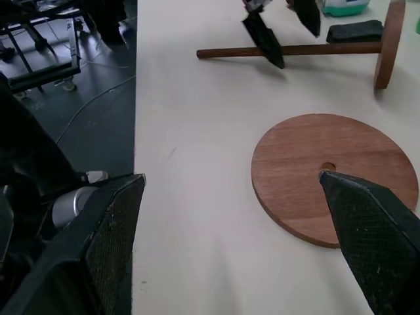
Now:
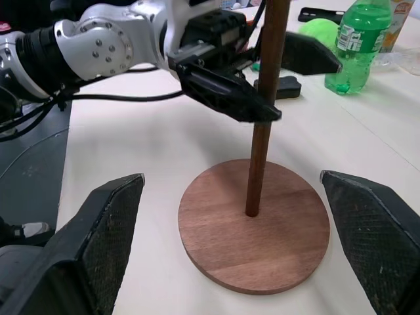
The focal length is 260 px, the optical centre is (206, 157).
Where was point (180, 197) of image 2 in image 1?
[252, 148]
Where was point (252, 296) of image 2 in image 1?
[327, 248]
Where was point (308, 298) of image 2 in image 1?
hidden
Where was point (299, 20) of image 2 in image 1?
out of view
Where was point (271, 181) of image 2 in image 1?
[351, 138]
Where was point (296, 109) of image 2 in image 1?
hidden
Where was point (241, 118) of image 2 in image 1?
moved
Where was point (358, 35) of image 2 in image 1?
out of view
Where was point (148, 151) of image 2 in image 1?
[217, 102]
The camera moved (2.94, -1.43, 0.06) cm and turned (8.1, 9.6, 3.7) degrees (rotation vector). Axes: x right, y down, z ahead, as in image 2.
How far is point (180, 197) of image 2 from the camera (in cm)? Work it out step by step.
Match in image 1: (252, 148)
Lens distortion: small
With the camera's turn undone = (252, 148) rotated by (-8.1, -9.6, -3.7) degrees = (209, 183)
Parallax in x = 209 - 180 = 29 px
Pixels from centre = 209 - 206 = 3 px
Depth = (focal length * move right - pixels from centre * move ahead) / parallax = (260 * 2.94 - 3 * 0.06) / 29 = (764.4 - 0.18) / 29 = 764.22 / 29 = 26.4 cm
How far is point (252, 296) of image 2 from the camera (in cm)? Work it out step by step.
Match in image 1: (327, 248)
Lens distortion: small
With the camera's turn undone = (327, 248) rotated by (-8.1, -9.6, -3.7) degrees = (289, 277)
Parallax in x = 289 - 252 = 37 px
Pixels from centre = 289 - 206 = 83 px
Depth = (focal length * move right - pixels from centre * move ahead) / parallax = (260 * 2.94 - 83 * 0.06) / 37 = (764.4 - 4.98) / 37 = 759.42 / 37 = 20.5 cm
